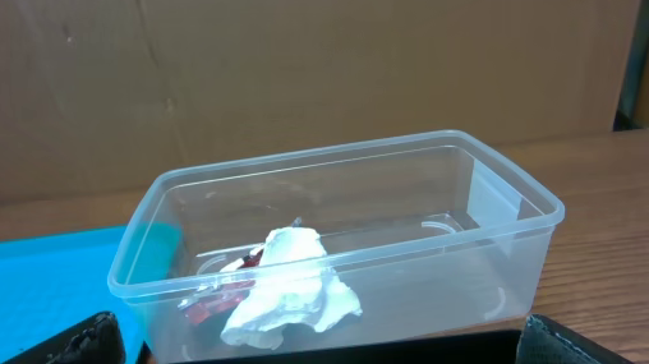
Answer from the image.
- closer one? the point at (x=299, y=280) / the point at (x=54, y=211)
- the point at (x=299, y=280)
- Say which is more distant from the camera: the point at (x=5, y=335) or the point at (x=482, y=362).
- the point at (x=5, y=335)
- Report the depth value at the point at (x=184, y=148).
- 24 inches
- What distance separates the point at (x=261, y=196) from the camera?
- 17 inches
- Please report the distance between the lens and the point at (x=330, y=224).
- 18 inches
